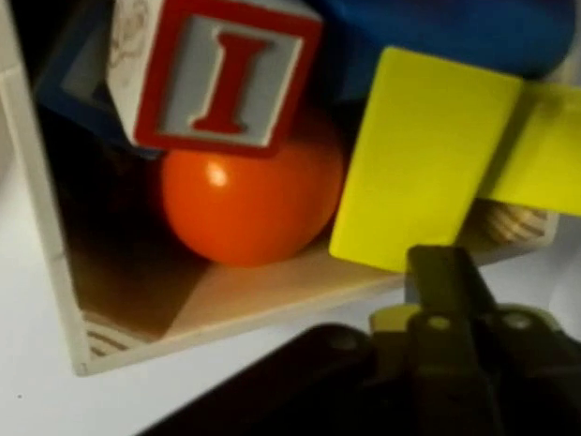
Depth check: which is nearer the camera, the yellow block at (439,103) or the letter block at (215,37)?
The letter block
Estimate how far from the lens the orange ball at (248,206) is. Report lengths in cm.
About 15.7 cm
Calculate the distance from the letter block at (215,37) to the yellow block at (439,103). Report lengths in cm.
About 5.1 cm
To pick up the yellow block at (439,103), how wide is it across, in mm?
About 29 mm
